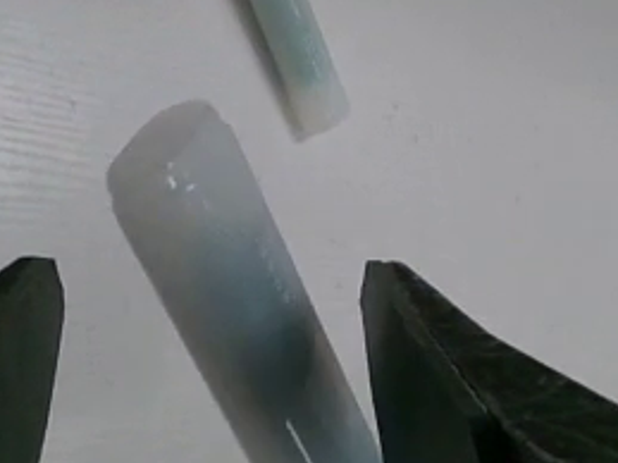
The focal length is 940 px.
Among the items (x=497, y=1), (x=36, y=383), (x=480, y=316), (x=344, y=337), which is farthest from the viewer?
(x=497, y=1)

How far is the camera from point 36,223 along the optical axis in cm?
27.0

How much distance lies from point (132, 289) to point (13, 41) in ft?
0.278

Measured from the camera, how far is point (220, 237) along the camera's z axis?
0.127 metres

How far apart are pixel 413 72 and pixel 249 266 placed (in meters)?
0.306

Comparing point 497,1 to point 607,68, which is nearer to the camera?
point 497,1

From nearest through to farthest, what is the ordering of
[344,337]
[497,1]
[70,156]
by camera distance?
[70,156] < [344,337] < [497,1]

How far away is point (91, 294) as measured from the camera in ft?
0.923

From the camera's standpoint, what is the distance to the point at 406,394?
0.116m

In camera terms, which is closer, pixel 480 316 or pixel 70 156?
pixel 70 156

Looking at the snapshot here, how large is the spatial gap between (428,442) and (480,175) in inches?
14.08

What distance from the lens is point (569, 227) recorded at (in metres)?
0.512

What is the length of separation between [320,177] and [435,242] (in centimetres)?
7.7

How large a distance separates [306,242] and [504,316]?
14.0 cm

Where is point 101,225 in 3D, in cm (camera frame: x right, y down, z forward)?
(-6.5, -0.2, 28.7)

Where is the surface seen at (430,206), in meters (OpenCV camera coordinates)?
(0.053, -0.012, 0.419)

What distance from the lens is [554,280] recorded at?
19.42 inches

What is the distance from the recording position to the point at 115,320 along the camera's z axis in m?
0.287

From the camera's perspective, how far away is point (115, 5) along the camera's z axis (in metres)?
0.300

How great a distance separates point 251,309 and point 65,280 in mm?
157

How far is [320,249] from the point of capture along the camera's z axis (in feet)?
1.187

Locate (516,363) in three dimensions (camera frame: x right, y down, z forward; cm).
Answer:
(2.2, 1.4, 10.1)

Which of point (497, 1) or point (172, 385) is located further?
point (497, 1)
